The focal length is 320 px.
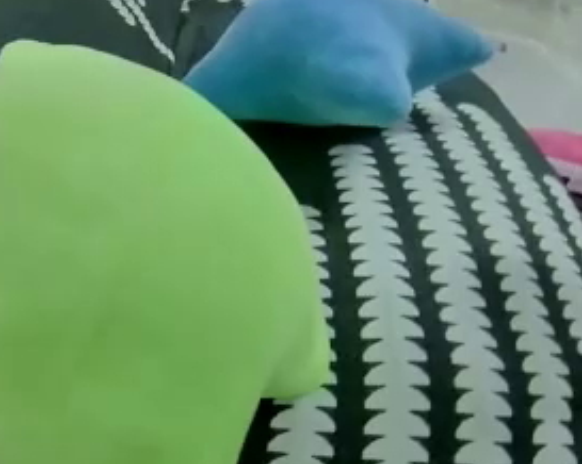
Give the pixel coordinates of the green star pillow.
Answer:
(79, 335)

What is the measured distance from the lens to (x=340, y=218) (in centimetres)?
37.9

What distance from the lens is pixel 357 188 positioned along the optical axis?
41.0cm

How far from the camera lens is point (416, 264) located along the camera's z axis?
1.119 feet

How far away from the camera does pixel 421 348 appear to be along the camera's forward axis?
0.285 meters

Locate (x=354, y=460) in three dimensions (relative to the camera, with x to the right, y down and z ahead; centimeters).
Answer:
(6.3, 16.5, 22.3)

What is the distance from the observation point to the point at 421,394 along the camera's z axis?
0.259 meters

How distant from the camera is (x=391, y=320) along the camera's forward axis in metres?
0.301

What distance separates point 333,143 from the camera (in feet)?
1.527

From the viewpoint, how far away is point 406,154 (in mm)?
456
